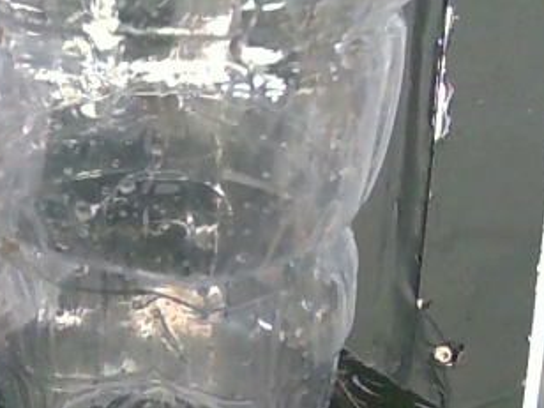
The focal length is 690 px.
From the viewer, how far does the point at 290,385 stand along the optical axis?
8.4cm

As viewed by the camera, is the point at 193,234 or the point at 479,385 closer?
the point at 193,234

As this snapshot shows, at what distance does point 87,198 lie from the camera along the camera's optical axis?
0.074m

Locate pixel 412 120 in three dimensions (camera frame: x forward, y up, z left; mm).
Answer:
(352, 40, -68)

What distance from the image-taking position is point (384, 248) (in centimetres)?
35.7

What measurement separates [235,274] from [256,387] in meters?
0.016

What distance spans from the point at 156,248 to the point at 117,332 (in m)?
0.012

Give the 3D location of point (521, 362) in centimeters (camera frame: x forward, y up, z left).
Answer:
(37.0, -8.2, -12.7)

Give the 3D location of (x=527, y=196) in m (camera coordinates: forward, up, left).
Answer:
(0.362, 0.003, -0.126)

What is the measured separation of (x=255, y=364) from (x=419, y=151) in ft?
0.940

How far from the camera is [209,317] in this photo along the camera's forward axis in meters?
0.078

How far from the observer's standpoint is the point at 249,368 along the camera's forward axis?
0.266 feet

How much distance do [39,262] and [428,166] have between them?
0.978 feet

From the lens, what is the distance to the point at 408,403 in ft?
0.306

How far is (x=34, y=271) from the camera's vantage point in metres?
0.077

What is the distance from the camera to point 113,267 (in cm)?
7.5

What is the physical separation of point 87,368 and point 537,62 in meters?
0.326

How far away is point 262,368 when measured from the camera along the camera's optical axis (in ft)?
0.267

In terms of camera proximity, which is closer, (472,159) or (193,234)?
(193,234)
